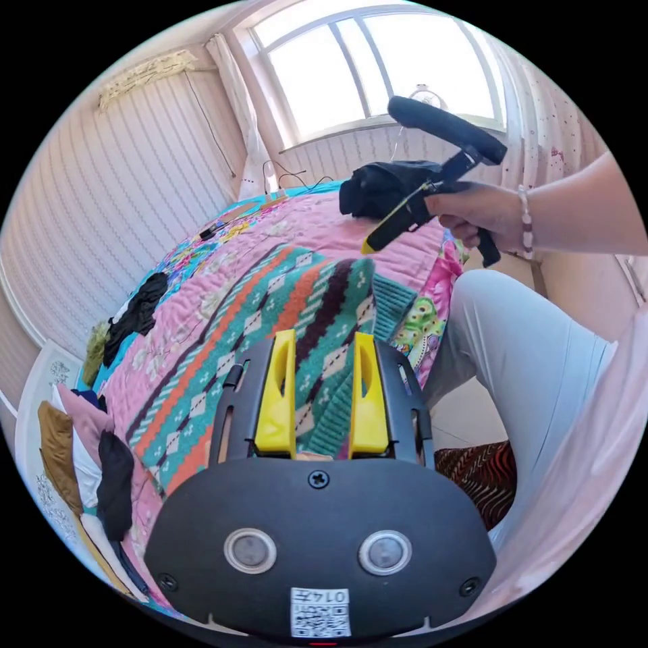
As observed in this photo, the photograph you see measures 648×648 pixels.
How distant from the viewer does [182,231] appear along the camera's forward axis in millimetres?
1559

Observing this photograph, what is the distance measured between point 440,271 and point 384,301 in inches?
8.60

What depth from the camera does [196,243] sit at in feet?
3.96

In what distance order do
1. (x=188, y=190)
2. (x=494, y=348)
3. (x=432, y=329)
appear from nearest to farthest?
(x=494, y=348), (x=432, y=329), (x=188, y=190)

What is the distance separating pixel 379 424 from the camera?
6.8cm

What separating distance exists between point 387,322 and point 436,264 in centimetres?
25.1

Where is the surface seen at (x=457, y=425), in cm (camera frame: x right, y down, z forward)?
(60.6, 43.7, 69.2)

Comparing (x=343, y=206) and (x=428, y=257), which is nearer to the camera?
(x=428, y=257)

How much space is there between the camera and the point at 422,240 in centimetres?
46.0

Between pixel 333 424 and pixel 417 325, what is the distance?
245 mm

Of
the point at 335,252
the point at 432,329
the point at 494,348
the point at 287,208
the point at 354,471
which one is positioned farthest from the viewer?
the point at 287,208

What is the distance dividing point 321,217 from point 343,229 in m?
0.21

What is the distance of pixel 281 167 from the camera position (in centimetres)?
174.9

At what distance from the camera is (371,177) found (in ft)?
1.60

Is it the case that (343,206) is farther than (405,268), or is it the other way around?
(343,206)

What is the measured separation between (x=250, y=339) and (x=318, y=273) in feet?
0.54

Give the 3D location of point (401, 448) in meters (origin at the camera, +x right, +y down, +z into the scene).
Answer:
(0.027, 0.043, 0.059)

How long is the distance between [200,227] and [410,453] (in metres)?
2.47

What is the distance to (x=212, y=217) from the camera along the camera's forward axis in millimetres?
1752

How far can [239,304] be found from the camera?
0.35 meters

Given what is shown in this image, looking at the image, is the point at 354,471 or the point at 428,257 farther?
the point at 428,257

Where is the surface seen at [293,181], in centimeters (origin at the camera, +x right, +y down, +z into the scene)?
(-40.8, -179.6, 185.9)

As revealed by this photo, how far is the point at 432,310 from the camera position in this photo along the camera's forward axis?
375 millimetres
